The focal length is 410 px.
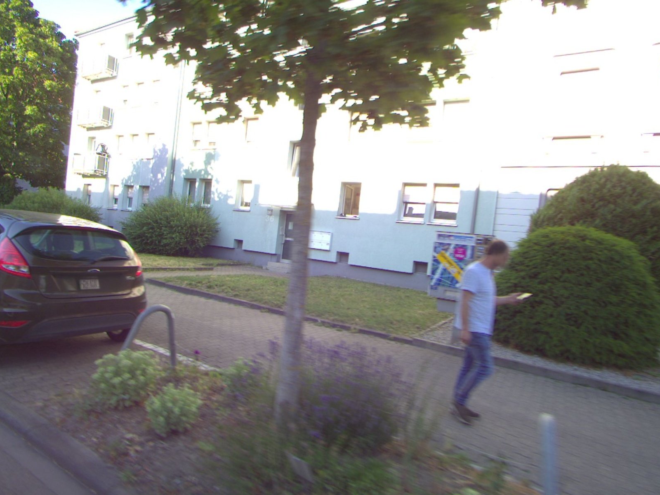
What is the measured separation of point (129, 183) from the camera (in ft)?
72.6

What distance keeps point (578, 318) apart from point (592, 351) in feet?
1.56

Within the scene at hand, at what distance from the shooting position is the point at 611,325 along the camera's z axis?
5904mm

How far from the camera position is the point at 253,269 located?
17095mm

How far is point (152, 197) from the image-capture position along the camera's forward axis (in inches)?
829

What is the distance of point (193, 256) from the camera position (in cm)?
1833

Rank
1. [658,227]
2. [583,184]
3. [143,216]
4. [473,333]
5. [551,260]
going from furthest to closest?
[143,216] → [583,184] → [658,227] → [551,260] → [473,333]

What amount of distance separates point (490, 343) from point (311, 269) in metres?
2.08

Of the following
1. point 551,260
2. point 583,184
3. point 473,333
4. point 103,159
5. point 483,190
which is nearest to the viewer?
point 473,333

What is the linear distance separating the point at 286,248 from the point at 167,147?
863 cm

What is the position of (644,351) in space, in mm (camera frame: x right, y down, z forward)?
(4563, 1451, 5965)

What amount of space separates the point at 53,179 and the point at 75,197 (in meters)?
6.19

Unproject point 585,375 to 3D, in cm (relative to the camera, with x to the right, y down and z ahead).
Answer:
(349, 169, 560)

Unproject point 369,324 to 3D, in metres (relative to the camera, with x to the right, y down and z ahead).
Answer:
(0.71, 1.34, 7.32)

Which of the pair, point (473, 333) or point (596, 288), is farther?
point (596, 288)

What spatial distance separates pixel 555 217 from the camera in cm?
914

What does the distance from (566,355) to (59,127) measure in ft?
103

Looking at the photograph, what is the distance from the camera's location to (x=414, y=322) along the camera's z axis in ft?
25.6

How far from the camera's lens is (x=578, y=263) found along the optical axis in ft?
20.6

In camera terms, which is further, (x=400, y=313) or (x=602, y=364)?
(x=400, y=313)

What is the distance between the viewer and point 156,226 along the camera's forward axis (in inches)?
668

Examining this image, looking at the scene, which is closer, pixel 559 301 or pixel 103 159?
pixel 559 301

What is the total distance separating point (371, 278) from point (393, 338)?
8.36 m
